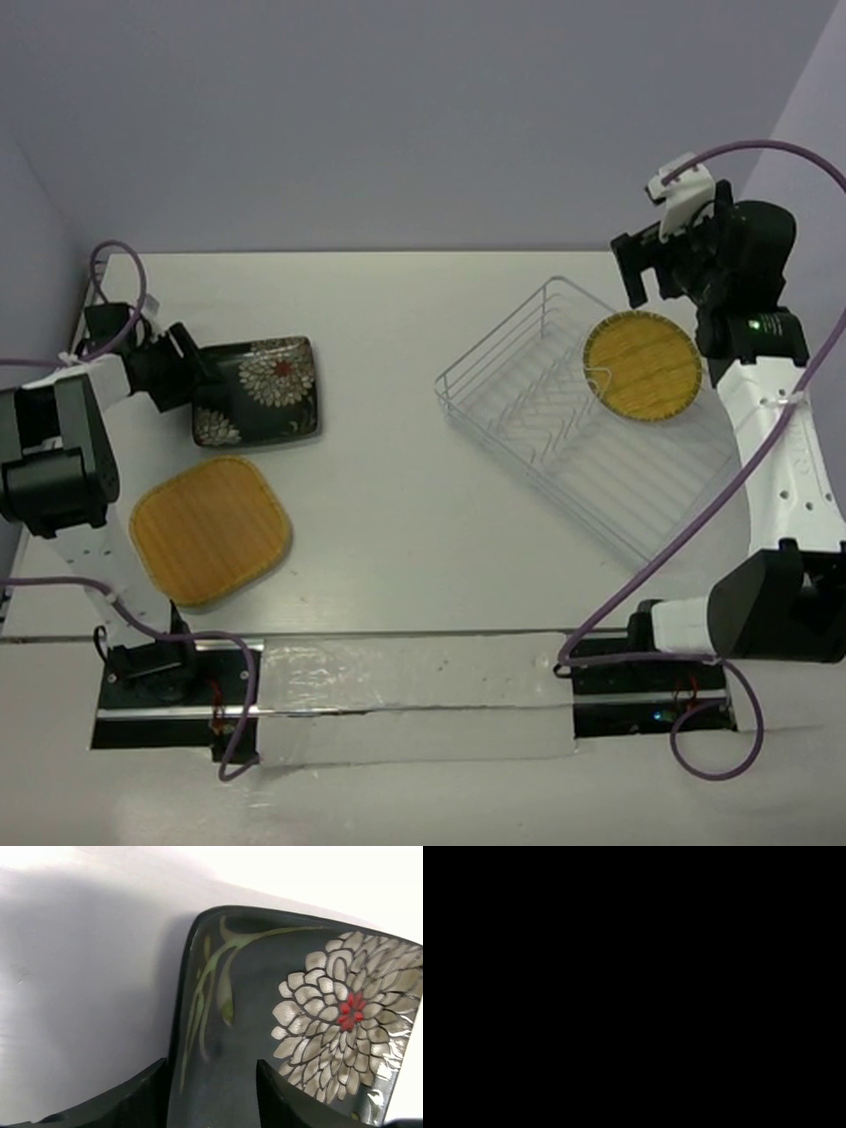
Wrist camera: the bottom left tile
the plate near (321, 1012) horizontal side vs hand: right
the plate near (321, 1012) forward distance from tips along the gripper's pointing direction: 1.8 inches
